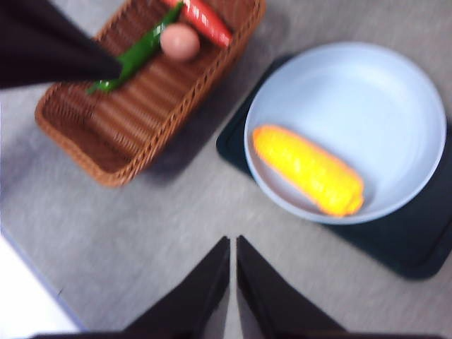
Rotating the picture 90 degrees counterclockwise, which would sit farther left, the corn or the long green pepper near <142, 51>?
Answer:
the long green pepper
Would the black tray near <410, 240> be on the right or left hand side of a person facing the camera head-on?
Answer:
left
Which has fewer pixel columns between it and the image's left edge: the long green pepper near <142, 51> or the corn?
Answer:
the long green pepper
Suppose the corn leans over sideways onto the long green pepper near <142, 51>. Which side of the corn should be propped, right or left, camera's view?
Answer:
left
